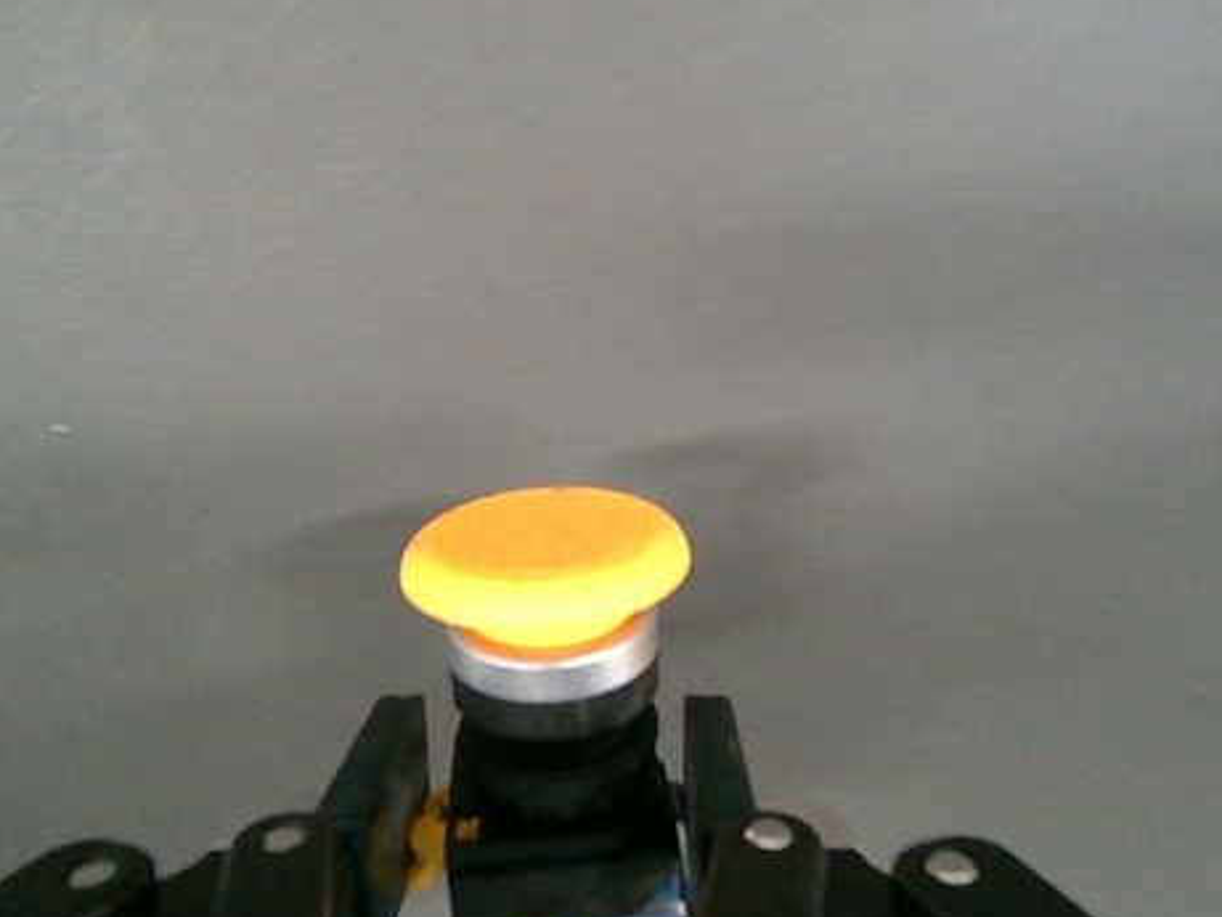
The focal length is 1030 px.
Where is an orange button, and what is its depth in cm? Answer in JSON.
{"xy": [542, 568], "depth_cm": 13.6}
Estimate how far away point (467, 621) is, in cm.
13.4
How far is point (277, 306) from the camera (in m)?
0.193
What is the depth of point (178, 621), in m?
0.206
